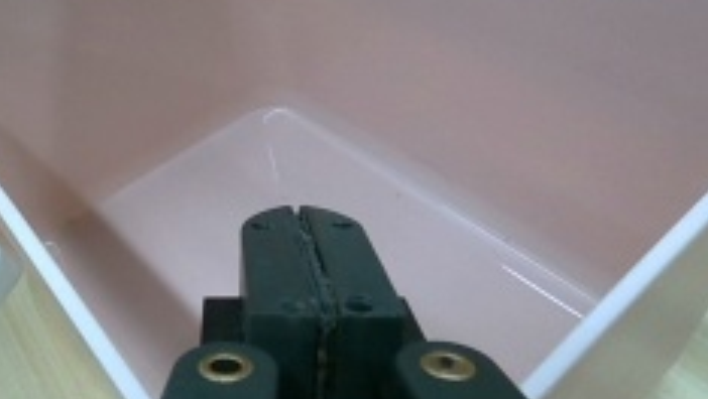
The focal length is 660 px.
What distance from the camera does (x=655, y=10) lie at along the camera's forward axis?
0.173 m

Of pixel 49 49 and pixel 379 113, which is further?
pixel 379 113

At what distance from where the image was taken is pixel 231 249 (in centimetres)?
26.8

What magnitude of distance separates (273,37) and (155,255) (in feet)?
0.371

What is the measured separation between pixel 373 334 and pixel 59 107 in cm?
21.3

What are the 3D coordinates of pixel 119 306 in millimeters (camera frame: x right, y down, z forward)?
(-92, 42, 247)

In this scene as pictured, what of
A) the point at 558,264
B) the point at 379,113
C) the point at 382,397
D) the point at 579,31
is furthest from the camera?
the point at 379,113

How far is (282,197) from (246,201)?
16 millimetres

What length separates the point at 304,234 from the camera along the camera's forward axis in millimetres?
101

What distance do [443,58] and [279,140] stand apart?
0.333 ft

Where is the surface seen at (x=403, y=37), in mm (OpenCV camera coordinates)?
(17, -59, 248)

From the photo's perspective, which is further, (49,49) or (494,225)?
(494,225)

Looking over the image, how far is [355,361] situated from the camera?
0.254 ft

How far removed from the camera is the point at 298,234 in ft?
0.332

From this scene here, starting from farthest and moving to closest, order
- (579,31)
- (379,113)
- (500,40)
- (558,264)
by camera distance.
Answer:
(379,113)
(558,264)
(500,40)
(579,31)

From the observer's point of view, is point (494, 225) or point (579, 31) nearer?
point (579, 31)

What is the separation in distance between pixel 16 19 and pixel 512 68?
16.8 cm

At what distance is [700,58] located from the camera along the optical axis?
168 mm

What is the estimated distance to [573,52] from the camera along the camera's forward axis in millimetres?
198

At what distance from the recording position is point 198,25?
0.908 feet

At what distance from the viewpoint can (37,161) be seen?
250 millimetres

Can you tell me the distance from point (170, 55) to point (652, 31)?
0.180 metres

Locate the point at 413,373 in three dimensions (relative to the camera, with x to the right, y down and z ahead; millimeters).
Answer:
(6, 18, 70)
